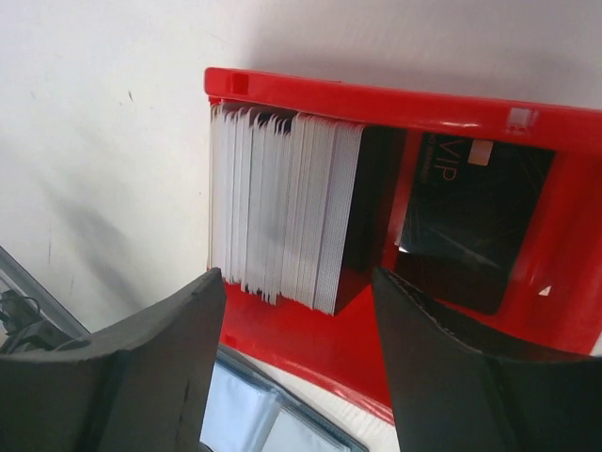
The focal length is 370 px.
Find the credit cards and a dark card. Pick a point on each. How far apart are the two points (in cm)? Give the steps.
Credit cards: at (282, 221), depth ≈ 16.4 cm
Dark card: at (470, 221), depth ≈ 17.4 cm
Gap across the image ≈ 9.0 cm
Depth gap = 17.4 - 16.4 = 1.0 cm
Total distance = sqrt(gap across the image^2 + depth gap^2) = sqrt(9.0^2 + 1.0^2) = 9.1 cm
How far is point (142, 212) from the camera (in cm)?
30.0
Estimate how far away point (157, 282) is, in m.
0.318
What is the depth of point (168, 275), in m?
0.308
